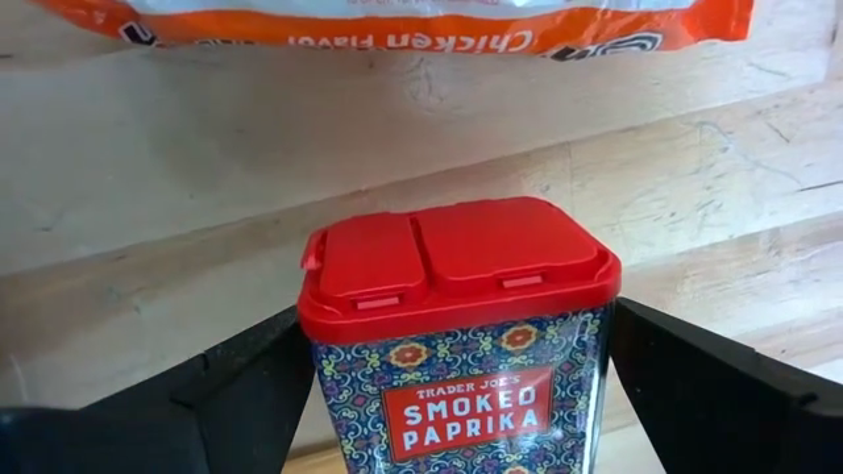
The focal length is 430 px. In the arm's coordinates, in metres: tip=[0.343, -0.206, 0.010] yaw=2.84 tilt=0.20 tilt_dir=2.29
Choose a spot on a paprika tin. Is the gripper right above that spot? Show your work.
Paprika tin: pixel (459, 328)
Where the gripper would land: (464, 315)
Gap right in the picture ≈ -0.006 m
Gap up in the picture ≈ 0.014 m, ignoring height (the point only appears below the landing spot because of the viewpoint)
Picture right, in the arm's axes = (cos(yaw), sin(yaw)) = (cos(2.84), sin(2.84)) = (-0.955, 0.297)
Picture up, in the arm's axes = (-sin(yaw), cos(yaw)) = (-0.297, -0.955)
Move = gap right × picture right + gap up × picture up = -0.006 × (-0.955, 0.297) + 0.014 × (-0.297, -0.955) = (0.002, -0.015) m
Goal = tip + move = (0.343, -0.206) + (0.002, -0.015) = (0.345, -0.221) m
Distance to move = √(0.002² + (-0.015)²) = 0.015 m
Lined up (within 0.02 m)? 0.015 < 0.02, so yes
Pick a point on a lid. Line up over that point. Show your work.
Lid: pixel (453, 263)
Where the gripper would land: (464, 315)
Gap right in the picture ≈ -0.006 m
Gap up in the picture ≈ 0.023 m
Picture right, in the arm's axes = (cos(yaw), sin(yaw)) = (cos(2.84), sin(2.84)) = (-0.955, 0.297)
Picture up, in the arm's axes = (-sin(yaw), cos(yaw)) = (-0.297, -0.955)
Move = gap right × picture right + gap up × picture up = -0.006 × (-0.955, 0.297) + 0.023 × (-0.297, -0.955) = (-0.001, -0.024) m
Goal = tip + move = (0.343, -0.206) + (-0.001, -0.024) = (0.342, -0.230) m
Distance to move = √((-0.001)² + (-0.024)²) = 0.024 m
Lined up before moving (within 0.02 m)? 0.024 ≥ 0.02, so no
